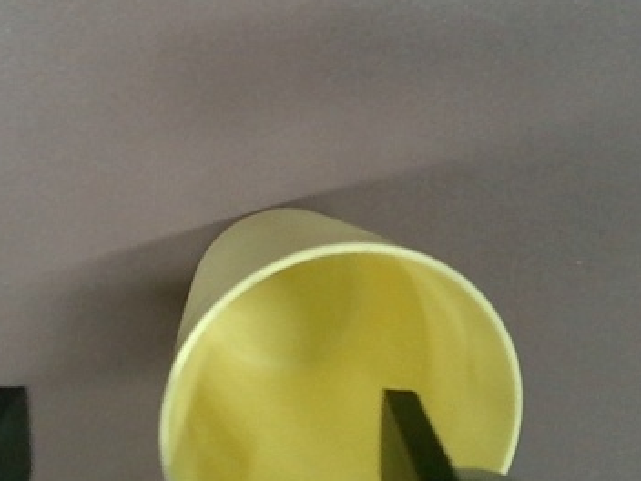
What depth would a depth sensor at the camera report for the surface at (x=259, y=449)?
(a) 11.7 centimeters
(b) 30.3 centimeters
(c) 18.8 centimeters
Answer: (c) 18.8 centimeters
Is the surface at (x=607, y=390) or is the surface at (x=310, y=305) the farther one from the camera?
(a) the surface at (x=607, y=390)
(b) the surface at (x=310, y=305)
Answer: (a) the surface at (x=607, y=390)
does the surface at (x=487, y=261) sit further than 10 centimeters away from the lens
(a) No
(b) Yes
Answer: (b) Yes
Report the point-to-point distance between the surface at (x=487, y=261) and the surface at (x=423, y=374).
(a) 6.3 centimeters
(b) 9.0 centimeters
(c) 3.1 centimeters
(d) 4.4 centimeters
Answer: (a) 6.3 centimeters
Kindly provide the distance between the surface at (x=310, y=305) and the surface at (x=523, y=139).
(a) 12.5 centimeters
(b) 8.5 centimeters
Answer: (b) 8.5 centimeters
Find the distance between the surface at (x=423, y=374) and the camera.
(a) 32.7 centimeters
(b) 18.7 centimeters
(c) 100.5 centimeters
(d) 57.4 centimeters
Answer: (b) 18.7 centimeters
